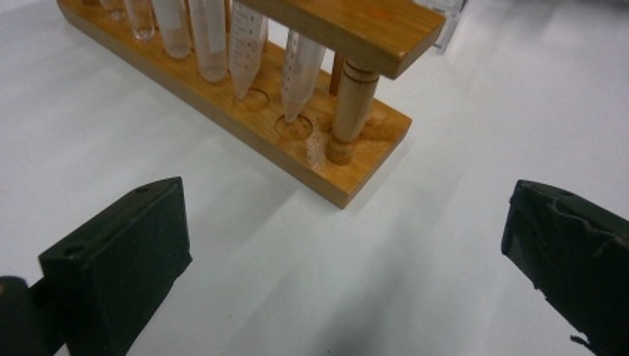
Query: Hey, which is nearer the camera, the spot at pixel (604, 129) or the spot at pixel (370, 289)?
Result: spot at pixel (370, 289)
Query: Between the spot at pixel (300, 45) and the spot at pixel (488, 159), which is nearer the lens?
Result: spot at pixel (300, 45)
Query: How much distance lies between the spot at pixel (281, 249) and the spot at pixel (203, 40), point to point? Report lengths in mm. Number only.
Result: 108
